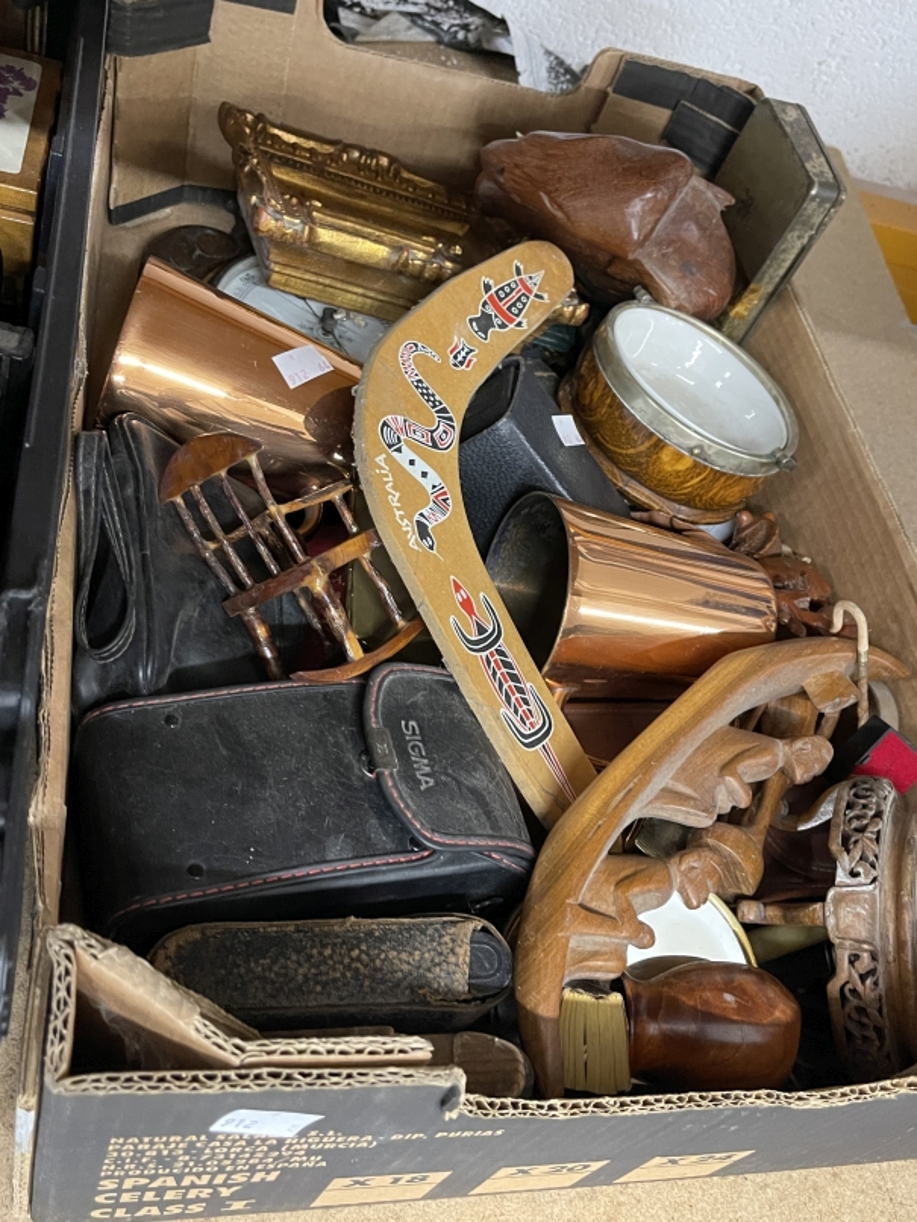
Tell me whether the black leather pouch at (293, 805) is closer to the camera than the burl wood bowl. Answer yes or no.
Yes.
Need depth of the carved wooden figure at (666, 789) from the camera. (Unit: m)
0.694 meters.
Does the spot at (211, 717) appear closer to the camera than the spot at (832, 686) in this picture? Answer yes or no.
Yes.
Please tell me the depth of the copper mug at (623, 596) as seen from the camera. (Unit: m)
0.737 meters.
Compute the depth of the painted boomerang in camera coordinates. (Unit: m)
0.706 meters.
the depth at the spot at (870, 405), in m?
0.980 meters.
